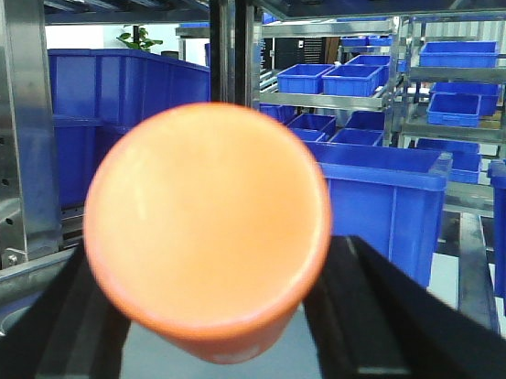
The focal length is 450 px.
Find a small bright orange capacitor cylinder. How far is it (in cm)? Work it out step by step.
Pixel: (208, 225)
Endpoints: (147, 327), (269, 118)
Span in pixels = √((269 - 147)² + (327 - 118)²) = 242 px
Physical span ≈ 4.3 cm
Distance = focal length × physical span / span in pixels = 450 × 4.3 / 242 = 8.0 cm
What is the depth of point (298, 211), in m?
0.08
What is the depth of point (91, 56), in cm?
87.6
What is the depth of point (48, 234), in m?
0.57
